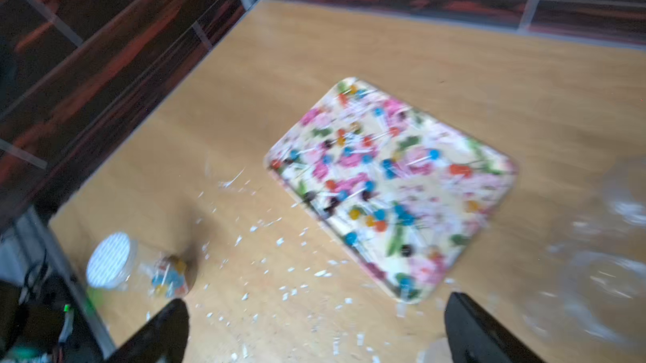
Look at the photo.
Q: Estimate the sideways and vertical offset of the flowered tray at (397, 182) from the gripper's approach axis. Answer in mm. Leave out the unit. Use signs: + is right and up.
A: (114, -107)
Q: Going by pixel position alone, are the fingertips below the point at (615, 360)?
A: no
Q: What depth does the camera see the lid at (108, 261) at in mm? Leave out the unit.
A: 304
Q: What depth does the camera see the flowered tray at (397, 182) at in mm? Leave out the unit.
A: 373
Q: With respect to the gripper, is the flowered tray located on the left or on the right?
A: right
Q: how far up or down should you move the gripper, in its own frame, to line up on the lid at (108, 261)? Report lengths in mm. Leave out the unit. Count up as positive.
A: -146
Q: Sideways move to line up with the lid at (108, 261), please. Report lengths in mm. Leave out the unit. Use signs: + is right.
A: -234
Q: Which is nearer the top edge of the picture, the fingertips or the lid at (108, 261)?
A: the lid at (108, 261)
